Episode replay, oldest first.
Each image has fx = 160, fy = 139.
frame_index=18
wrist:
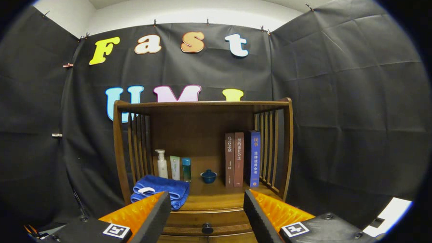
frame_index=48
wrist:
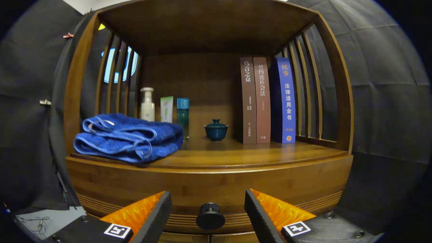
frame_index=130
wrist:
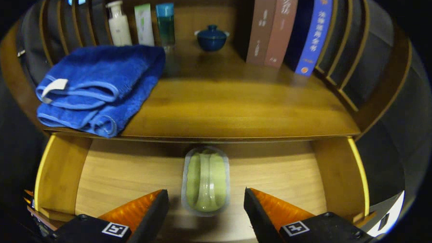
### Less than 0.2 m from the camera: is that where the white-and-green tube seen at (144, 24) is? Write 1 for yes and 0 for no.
0

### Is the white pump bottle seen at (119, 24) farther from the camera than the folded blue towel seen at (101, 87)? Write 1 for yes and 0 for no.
1

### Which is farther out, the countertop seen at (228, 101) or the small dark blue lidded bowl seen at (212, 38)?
The small dark blue lidded bowl

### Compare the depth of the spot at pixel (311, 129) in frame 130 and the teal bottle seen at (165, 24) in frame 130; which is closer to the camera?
The spot at pixel (311, 129) in frame 130

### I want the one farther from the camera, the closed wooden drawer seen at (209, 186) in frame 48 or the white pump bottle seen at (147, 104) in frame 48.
The white pump bottle

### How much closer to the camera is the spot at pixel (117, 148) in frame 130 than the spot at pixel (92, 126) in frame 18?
0.681 m

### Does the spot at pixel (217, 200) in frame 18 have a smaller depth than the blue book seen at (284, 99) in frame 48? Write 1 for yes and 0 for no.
0

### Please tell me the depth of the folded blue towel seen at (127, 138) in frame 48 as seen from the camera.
0.213 m

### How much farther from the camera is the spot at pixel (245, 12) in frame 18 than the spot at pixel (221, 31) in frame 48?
0.938 m

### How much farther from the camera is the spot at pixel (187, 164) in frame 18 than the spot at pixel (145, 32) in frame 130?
0.398 m

